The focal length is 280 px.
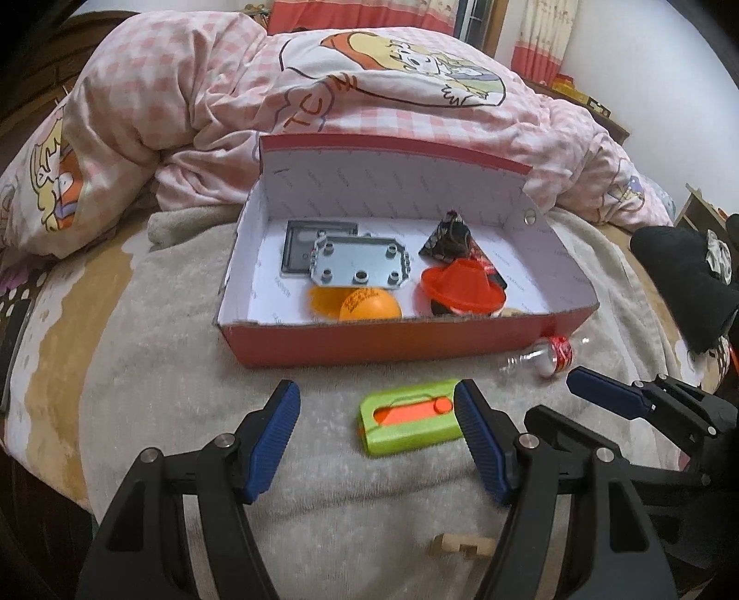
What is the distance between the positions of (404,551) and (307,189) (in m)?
0.29

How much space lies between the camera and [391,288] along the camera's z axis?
0.19 metres

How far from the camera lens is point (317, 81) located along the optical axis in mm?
218

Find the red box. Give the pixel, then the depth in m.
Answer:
(393, 341), 0.163 m

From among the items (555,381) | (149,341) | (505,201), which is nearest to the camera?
(149,341)

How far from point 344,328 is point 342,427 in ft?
0.20

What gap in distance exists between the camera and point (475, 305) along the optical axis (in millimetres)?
190

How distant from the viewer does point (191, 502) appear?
103 mm

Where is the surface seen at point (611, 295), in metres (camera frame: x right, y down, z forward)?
(0.292, -0.017, 0.261)

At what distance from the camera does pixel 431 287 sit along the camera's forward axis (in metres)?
0.21

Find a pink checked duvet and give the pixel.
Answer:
(194, 93)

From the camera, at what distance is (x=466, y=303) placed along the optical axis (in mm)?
194

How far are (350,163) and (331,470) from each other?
239mm

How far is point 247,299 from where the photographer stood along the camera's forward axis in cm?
19.3

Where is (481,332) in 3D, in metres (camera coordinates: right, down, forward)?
(0.066, 0.014, 0.170)

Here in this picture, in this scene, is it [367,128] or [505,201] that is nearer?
[367,128]

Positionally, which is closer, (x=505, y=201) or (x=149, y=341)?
(x=149, y=341)

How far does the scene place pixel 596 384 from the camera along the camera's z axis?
0.12 metres

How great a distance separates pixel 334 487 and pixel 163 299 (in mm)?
197

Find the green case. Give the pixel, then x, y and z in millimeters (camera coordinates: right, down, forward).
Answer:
(411, 427), at (20, 65, 145)
